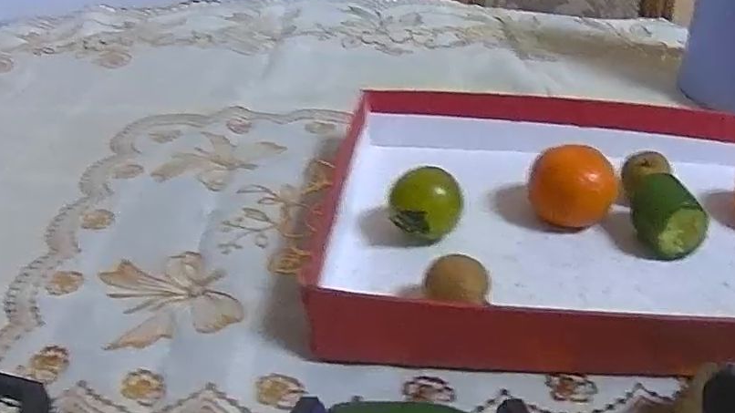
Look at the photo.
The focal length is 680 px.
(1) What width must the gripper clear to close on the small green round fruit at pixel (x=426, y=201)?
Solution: 33 millimetres
